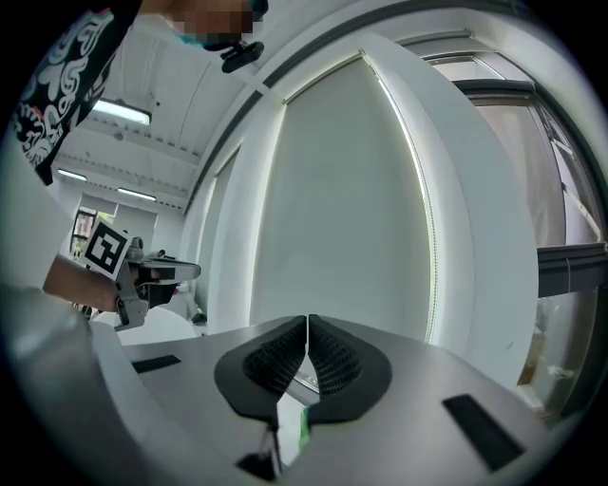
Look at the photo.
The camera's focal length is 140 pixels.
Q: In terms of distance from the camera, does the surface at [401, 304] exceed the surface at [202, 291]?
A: nope
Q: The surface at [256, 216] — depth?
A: 856 millimetres
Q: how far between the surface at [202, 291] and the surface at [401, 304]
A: 2154 millimetres
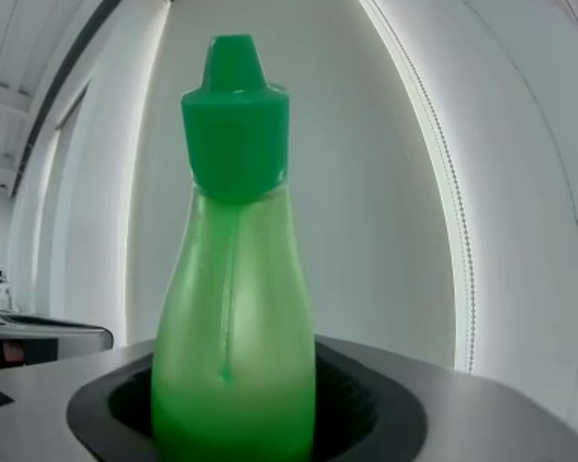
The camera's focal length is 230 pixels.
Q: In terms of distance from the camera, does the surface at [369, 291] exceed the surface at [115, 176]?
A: nope
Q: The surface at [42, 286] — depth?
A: 1165 millimetres
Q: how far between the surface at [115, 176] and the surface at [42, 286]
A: 1636 millimetres
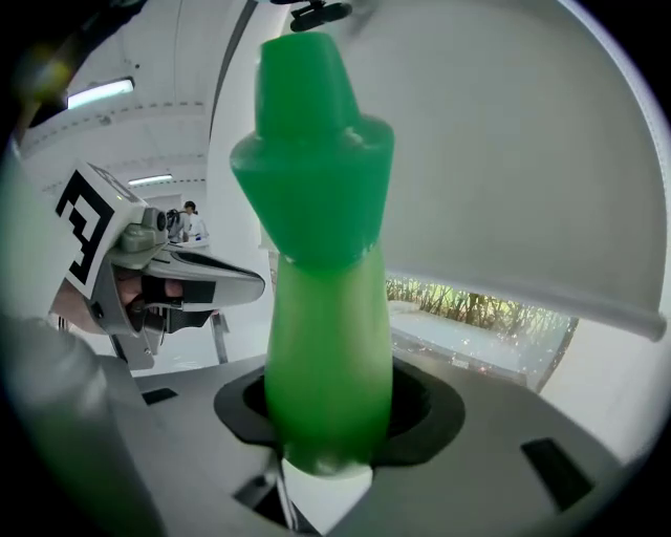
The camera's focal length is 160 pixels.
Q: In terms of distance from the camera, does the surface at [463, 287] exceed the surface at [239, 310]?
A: nope
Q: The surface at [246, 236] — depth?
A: 562 millimetres
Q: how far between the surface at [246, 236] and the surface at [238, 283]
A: 533 millimetres
